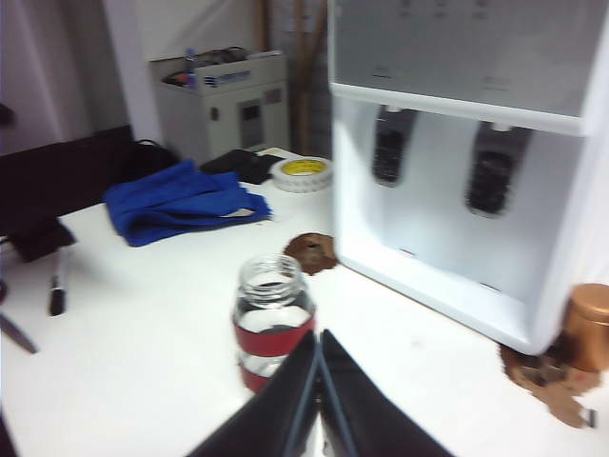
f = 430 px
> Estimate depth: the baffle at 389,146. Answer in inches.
15.8 inches
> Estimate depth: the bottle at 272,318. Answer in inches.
11.5 inches
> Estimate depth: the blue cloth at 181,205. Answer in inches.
24.0 inches
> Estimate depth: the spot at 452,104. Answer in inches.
12.7 inches
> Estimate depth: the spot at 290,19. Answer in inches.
77.9 inches
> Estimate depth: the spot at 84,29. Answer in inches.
122.2 inches
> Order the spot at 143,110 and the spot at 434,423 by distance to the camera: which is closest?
the spot at 434,423
